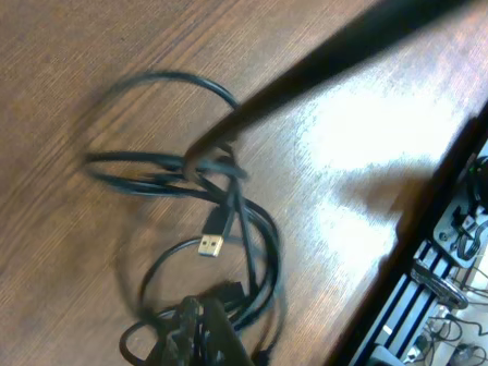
Identify whether the small connector near (218,217) is left or right of the gripper in the image. Answer in a sentence. Relative to my fingers, the small connector near (218,217) is on my right.
Tell me whether the jaws would still fall short of the small connector near (218,217) once pushed 10 centimeters along their axis. Reply YES or NO. YES.
